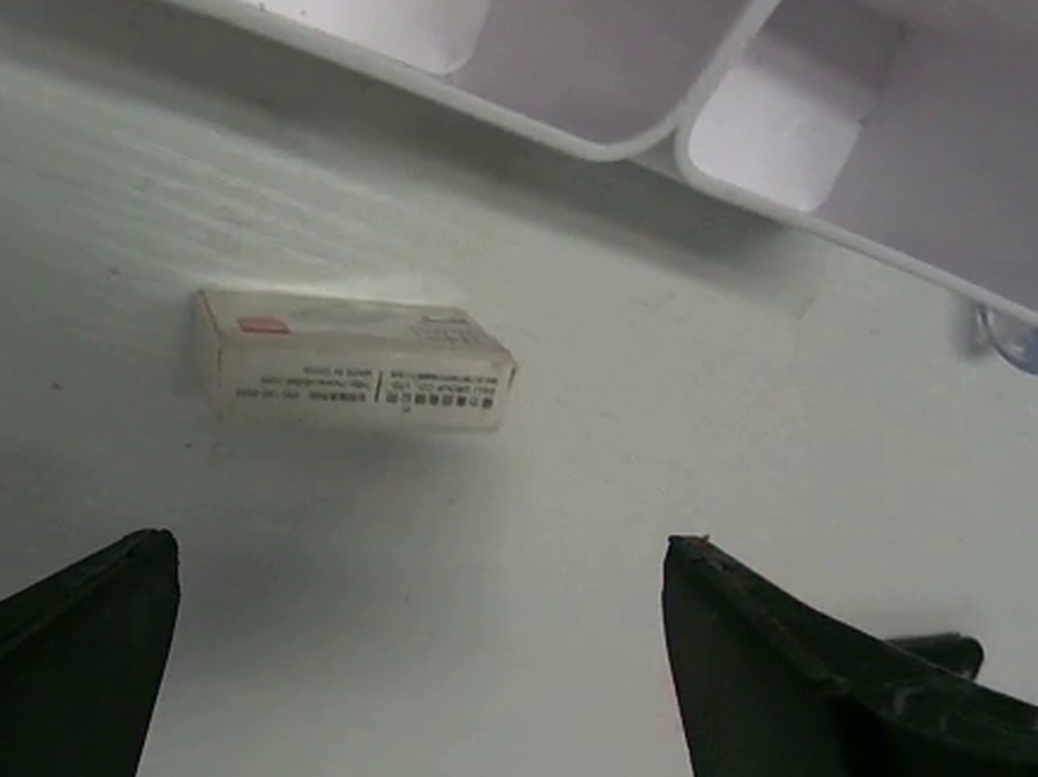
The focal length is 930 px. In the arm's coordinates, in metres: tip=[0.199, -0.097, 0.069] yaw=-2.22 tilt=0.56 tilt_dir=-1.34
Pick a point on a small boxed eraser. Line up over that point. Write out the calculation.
Small boxed eraser: pixel (354, 363)
Where the gripper would land: (322, 413)
Gap right in the image ≈ 0.000 m
Gap up in the image ≈ 0.021 m
Image right, in the arm's axes = (cos(yaw), sin(yaw)) = (cos(-2.22), sin(-2.22)) = (-0.605, -0.797)
Image up, in the arm's axes = (-sin(yaw), cos(yaw)) = (0.797, -0.605)
Move = gap right * image right + gap up * image up = 0.000 * (-0.605, -0.797) + 0.021 * (0.797, -0.605) = (0.017, -0.013) m
New position = tip + move = (0.199, -0.097) + (0.017, -0.013) = (0.216, -0.110) m
Length of the move = sqrt(0.017^2 + (-0.013)^2) = 0.021 m
Lined up before the move (within 0.02 m)? 0.021 >= 0.02, so no
